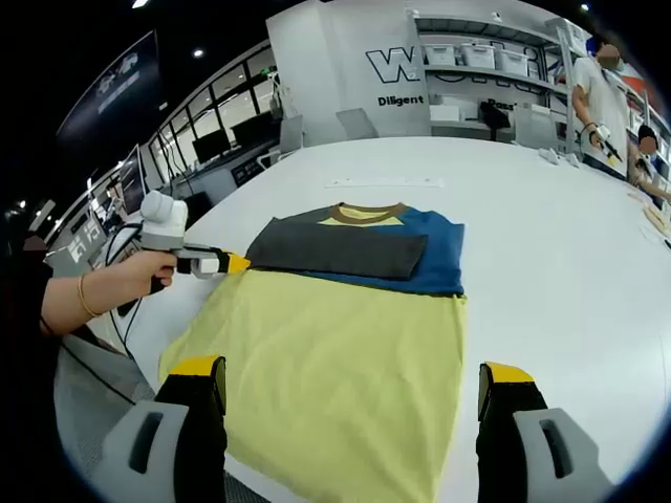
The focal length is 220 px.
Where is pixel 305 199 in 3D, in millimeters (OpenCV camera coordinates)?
(-101, -151, 508)

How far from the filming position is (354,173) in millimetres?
586

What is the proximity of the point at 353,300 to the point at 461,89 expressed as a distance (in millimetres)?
2691

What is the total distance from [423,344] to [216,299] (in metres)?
0.301

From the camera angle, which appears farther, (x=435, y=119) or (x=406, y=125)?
(x=406, y=125)

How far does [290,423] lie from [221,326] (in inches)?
6.67

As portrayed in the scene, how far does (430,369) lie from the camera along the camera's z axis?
0.569 ft

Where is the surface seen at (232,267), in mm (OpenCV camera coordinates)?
(-176, 8, 304)

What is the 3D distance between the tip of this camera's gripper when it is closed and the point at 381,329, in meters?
0.093

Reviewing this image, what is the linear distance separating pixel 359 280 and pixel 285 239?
0.567 ft

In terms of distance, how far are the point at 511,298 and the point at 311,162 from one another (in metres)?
0.799

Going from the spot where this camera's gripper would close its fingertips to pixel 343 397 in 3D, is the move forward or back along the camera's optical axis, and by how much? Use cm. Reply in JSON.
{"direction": "forward", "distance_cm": 4.2}

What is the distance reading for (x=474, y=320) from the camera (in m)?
0.198

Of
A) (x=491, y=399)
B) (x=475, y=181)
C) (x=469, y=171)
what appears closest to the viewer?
(x=491, y=399)

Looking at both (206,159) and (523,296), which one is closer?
(523,296)

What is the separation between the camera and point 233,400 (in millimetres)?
176

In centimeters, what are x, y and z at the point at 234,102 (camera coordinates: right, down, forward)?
(-204.6, -289.2, 280.0)

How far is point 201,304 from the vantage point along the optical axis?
11.83 inches

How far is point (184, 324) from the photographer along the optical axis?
27.3 cm

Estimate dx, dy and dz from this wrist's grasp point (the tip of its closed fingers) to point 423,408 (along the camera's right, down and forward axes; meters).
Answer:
(0.051, 0.066, 0.020)

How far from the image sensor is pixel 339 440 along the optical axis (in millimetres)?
139

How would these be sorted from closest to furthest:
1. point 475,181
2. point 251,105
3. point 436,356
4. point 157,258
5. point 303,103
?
point 436,356 < point 157,258 < point 475,181 < point 303,103 < point 251,105

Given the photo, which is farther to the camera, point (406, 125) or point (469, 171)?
point (406, 125)

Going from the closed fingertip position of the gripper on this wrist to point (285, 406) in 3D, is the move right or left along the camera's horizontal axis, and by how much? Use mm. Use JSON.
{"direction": "left", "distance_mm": 69}

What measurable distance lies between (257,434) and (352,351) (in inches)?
5.08

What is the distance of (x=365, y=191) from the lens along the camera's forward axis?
18.72 inches

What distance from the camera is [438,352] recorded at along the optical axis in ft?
0.601
